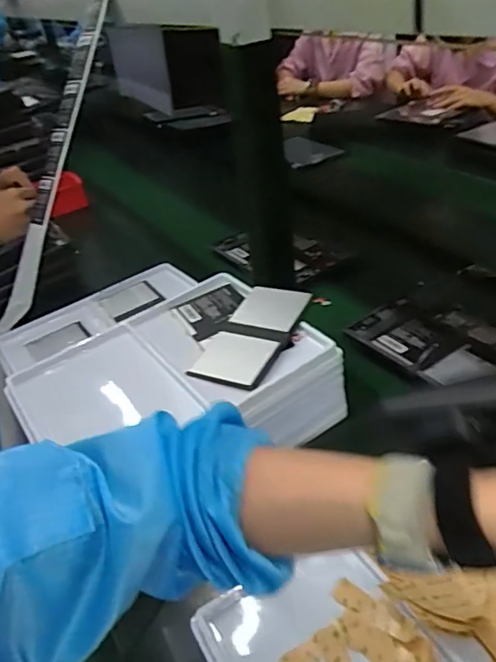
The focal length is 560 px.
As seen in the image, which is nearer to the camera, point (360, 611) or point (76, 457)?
point (76, 457)

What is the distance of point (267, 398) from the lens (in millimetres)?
591

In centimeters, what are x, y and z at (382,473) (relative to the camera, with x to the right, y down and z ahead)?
(7.2, 7.6, 29.8)

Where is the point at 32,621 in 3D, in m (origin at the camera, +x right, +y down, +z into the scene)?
(-0.118, 0.159, 0.305)

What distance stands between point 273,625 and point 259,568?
197 millimetres

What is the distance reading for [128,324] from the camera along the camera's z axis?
0.74 m

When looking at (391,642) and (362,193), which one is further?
(362,193)

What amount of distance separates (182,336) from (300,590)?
32.8 centimetres

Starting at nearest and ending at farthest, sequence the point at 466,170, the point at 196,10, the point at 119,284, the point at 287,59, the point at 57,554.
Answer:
the point at 57,554 → the point at 196,10 → the point at 119,284 → the point at 466,170 → the point at 287,59

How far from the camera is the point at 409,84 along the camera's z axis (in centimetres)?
166.4

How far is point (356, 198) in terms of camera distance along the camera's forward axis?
146.6cm

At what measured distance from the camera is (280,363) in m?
0.62

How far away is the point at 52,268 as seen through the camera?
110.6 cm

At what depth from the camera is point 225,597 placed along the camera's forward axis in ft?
1.68

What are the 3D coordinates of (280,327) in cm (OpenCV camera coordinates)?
(3.9, -0.4, 65.5)

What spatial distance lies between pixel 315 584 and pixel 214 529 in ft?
0.74

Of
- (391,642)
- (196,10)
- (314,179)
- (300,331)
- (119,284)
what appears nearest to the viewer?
(391,642)

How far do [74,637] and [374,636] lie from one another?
0.864ft

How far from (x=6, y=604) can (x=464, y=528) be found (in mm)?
236

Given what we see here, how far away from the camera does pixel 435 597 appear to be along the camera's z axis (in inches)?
18.56

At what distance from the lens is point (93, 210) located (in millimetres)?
1528

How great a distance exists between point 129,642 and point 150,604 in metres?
0.04

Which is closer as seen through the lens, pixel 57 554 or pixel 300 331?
pixel 57 554
